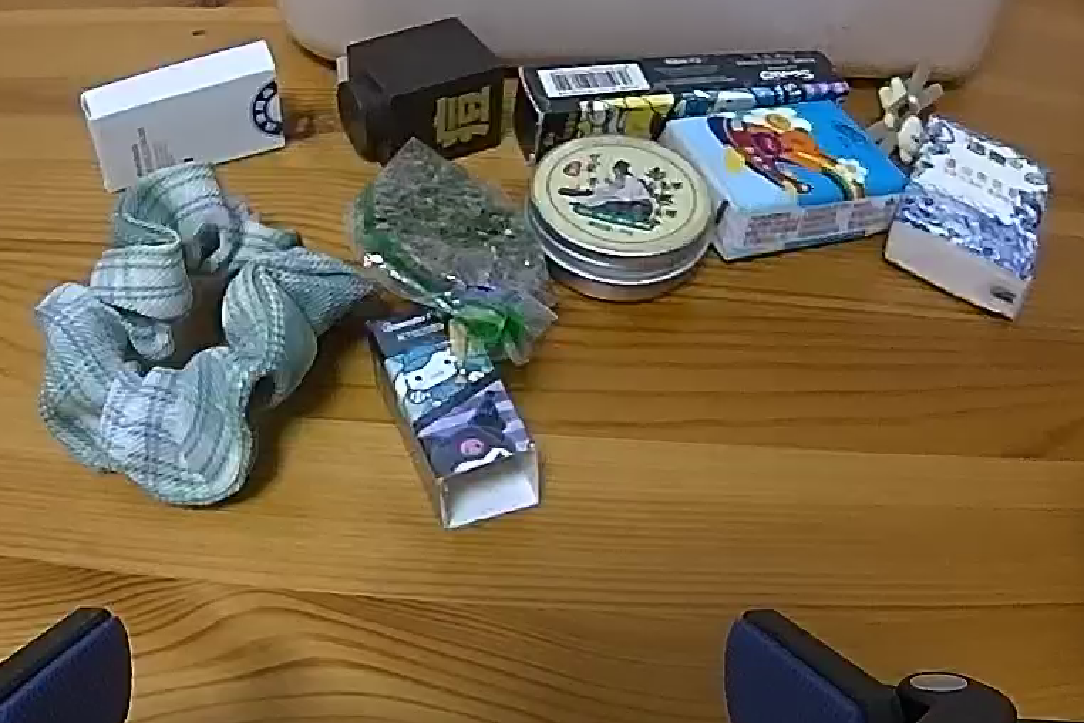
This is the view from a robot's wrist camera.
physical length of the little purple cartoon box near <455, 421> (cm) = 5
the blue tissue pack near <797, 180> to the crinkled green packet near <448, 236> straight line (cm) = 11
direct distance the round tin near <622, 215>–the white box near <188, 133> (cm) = 13
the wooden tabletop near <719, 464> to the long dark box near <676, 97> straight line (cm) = 12
